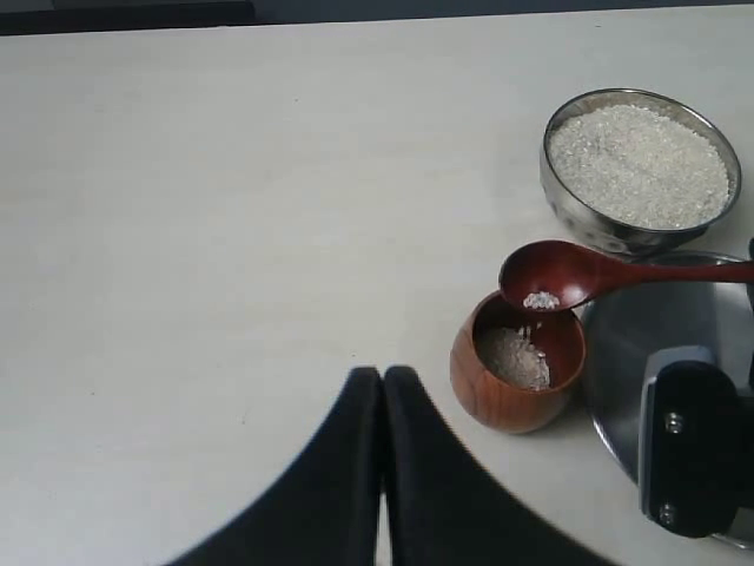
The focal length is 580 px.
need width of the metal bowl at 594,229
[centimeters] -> ~14.0 centimeters.
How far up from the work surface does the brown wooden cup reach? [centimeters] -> ~7.6 centimeters.
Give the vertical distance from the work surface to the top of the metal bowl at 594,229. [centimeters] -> ~6.2 centimeters.
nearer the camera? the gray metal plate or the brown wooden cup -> The brown wooden cup.
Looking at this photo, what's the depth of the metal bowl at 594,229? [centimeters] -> ~40.7 centimeters.
